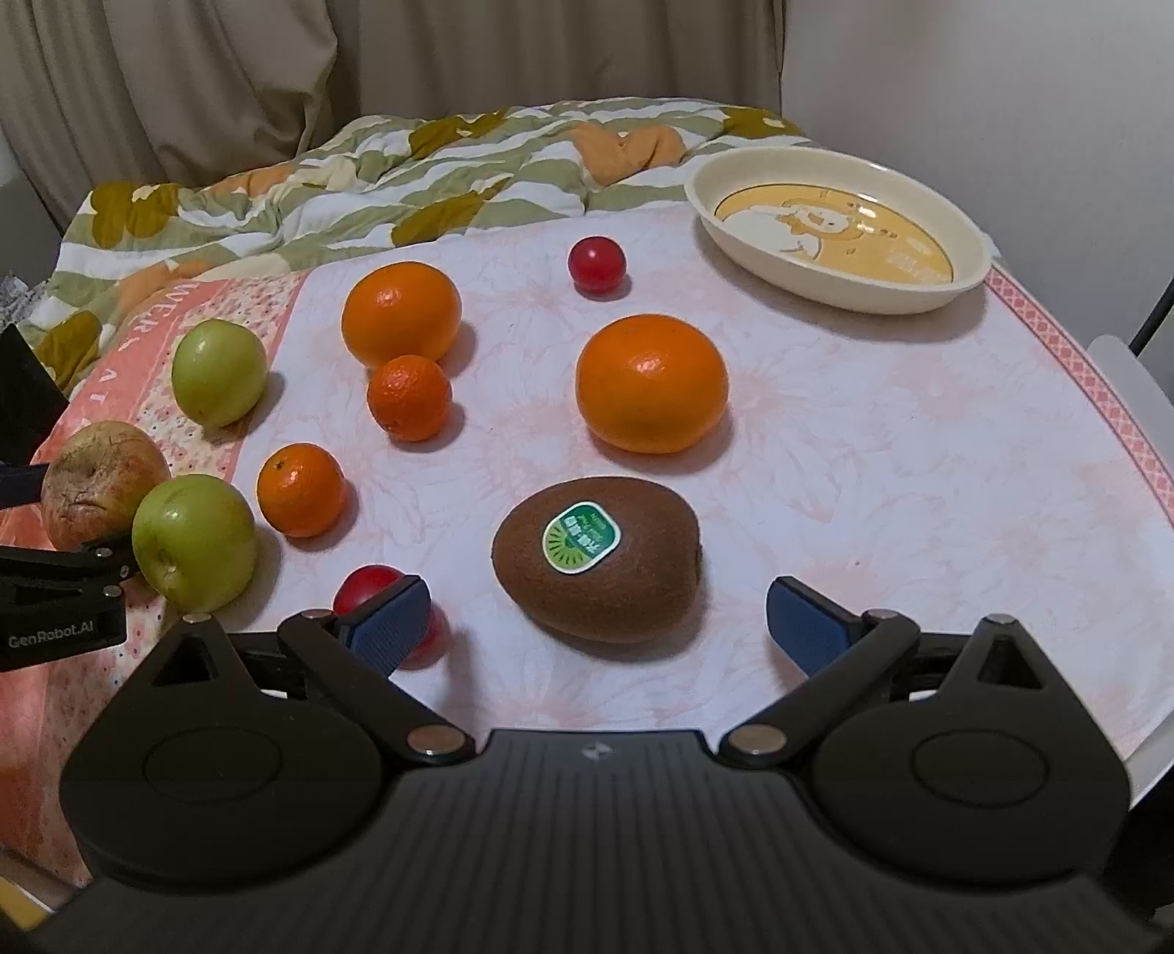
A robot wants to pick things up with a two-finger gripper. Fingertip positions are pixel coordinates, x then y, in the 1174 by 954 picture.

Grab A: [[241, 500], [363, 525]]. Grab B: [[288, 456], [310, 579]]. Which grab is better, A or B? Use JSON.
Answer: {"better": "B", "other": "blocked"}

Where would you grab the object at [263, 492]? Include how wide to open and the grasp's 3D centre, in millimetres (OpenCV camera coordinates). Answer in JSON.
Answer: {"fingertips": [[322, 439], [354, 561]], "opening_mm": 69, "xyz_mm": [-103, 17, 202]}

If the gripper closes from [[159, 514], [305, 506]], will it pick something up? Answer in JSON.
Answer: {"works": false, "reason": "blocked"}

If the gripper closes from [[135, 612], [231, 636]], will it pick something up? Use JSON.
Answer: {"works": false, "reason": "slips"}

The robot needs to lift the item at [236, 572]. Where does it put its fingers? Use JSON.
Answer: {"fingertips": [[200, 654], [214, 472]]}

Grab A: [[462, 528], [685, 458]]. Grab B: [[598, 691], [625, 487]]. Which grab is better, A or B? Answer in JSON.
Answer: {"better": "B", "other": "slips"}

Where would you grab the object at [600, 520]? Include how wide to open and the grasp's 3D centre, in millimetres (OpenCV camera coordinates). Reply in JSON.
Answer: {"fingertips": [[473, 607], [723, 546]], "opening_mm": 84, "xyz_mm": [2, 40, 171]}

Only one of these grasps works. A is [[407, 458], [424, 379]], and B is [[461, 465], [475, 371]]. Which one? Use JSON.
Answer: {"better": "A", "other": "slips"}

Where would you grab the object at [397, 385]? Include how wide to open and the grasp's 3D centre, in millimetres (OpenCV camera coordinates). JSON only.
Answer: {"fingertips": [[357, 402], [479, 435]], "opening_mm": 67, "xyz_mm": [-77, -14, 226]}

